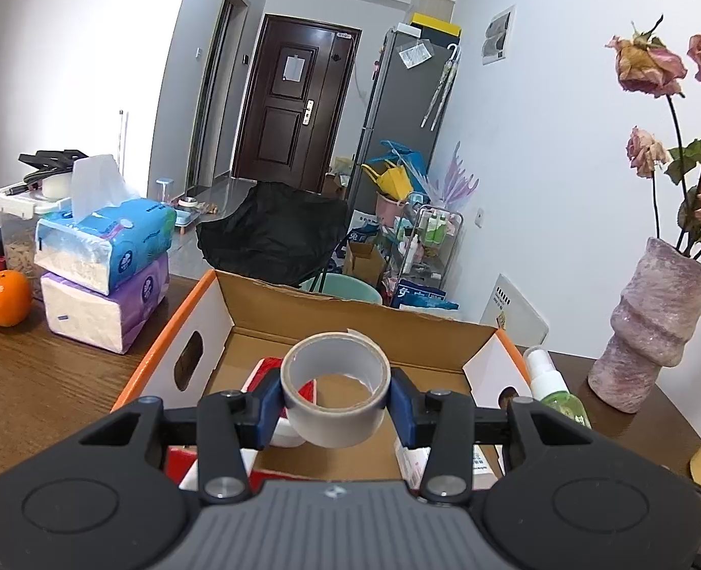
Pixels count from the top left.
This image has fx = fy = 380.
<question>Pick the farther one: the point at x=435, y=11 or the point at x=140, y=224. Tell me briefly.</question>
<answer>I think the point at x=435, y=11.</answer>
<question>Say how much deeper the point at x=235, y=78 sits than the point at x=77, y=396. [metres] Tell me briefly.</question>
<answer>The gap is 3.27 m.</answer>
<question>The point at x=447, y=308 is how far from the camera? [metres] Tell me briefly.</question>
<answer>Looks like 1.74 m.</answer>
<question>Guess how far the point at x=65, y=103 is from the lens. [metres] Tell me briefly.</question>
<answer>About 1.95 m from the camera.</answer>
<question>If you measured straight from the point at x=447, y=308 to the point at x=140, y=224 with a ruler, what would you get? [metres] Tell me briefly.</question>
<answer>The distance is about 1.57 m.</answer>
<question>In this picture, how far from the camera is the point at x=357, y=257? [metres] Tell me briefly.</question>
<answer>Roughly 2.15 m.</answer>
